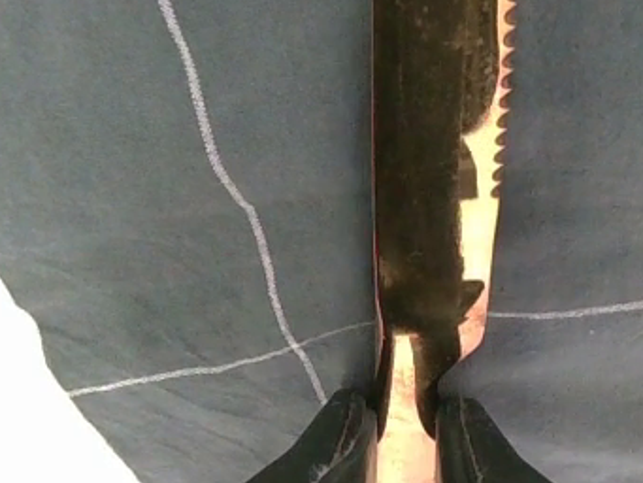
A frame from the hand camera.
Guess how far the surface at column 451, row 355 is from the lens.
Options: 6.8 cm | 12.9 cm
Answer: 12.9 cm
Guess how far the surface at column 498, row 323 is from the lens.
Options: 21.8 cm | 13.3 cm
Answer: 13.3 cm
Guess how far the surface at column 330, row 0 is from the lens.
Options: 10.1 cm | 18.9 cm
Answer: 10.1 cm
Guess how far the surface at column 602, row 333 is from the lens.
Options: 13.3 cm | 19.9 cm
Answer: 13.3 cm
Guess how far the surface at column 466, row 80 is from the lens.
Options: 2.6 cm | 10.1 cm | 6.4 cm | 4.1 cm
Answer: 10.1 cm
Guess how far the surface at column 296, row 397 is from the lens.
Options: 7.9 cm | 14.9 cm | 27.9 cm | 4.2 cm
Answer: 14.9 cm
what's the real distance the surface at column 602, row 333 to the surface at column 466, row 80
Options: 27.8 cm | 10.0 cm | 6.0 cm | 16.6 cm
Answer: 6.0 cm
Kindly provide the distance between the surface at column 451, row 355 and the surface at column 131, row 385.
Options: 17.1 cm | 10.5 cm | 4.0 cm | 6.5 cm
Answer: 6.5 cm
